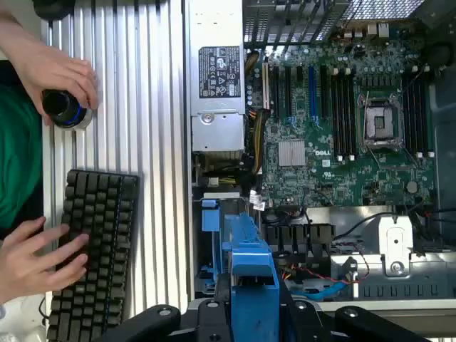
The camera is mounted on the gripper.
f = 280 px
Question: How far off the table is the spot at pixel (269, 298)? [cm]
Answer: 38.6

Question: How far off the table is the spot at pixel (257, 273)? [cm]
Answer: 38.0

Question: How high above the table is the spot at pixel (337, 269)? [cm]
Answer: 8.8

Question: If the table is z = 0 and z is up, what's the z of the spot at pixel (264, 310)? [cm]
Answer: 38.6

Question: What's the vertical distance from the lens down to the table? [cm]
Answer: 49.1

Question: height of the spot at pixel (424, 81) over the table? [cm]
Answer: 0.0

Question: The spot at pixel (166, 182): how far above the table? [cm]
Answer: 0.0

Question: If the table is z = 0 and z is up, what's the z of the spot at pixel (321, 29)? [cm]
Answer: 4.3

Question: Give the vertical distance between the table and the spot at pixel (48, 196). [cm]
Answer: 1.8

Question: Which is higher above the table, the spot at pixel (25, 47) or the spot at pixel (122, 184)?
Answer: spot at pixel (25, 47)

